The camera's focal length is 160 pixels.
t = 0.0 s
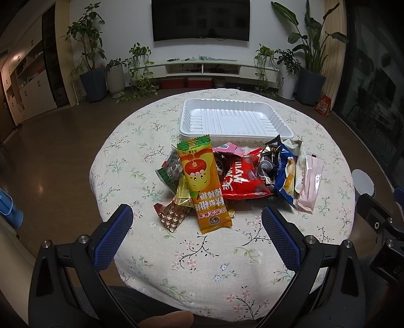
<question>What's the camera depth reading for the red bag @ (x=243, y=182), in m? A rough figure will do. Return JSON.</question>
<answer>{"value_m": 0.21}</answer>
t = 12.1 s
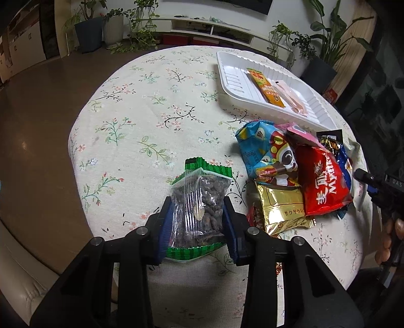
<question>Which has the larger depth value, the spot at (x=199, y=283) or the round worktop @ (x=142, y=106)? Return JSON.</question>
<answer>{"value": "round worktop @ (x=142, y=106)"}</answer>
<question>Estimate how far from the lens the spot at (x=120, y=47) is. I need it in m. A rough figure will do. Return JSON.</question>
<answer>{"value_m": 1.49}</answer>
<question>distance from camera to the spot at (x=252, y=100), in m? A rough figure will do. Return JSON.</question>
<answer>{"value_m": 0.20}</answer>
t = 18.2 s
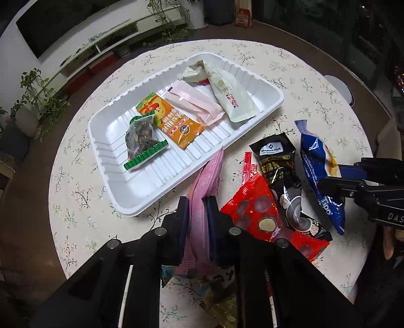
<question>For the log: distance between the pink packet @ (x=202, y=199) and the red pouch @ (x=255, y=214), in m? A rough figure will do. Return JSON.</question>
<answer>{"value_m": 0.05}</answer>
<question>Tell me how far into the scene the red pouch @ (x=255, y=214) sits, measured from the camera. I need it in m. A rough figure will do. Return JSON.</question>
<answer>{"value_m": 0.13}</answer>
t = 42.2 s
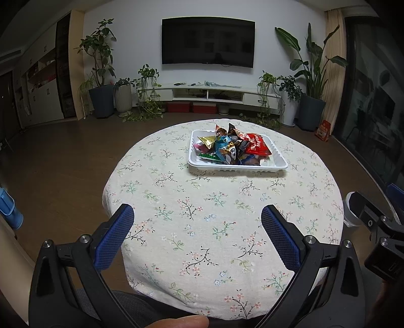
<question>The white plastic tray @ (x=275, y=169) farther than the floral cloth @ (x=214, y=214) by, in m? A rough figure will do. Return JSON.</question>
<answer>{"value_m": 0.08}</answer>
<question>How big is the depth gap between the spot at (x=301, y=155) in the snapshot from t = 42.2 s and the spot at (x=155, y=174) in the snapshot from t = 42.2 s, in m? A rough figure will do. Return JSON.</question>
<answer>{"value_m": 0.10}</answer>
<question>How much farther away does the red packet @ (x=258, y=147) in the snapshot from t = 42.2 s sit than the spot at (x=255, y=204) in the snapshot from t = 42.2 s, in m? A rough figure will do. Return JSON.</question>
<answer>{"value_m": 0.09}</answer>
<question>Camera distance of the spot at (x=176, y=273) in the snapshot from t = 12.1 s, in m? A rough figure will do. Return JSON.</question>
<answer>{"value_m": 0.10}</answer>
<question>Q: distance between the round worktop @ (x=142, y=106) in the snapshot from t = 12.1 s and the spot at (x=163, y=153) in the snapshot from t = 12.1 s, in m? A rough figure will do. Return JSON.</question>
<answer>{"value_m": 0.09}</answer>
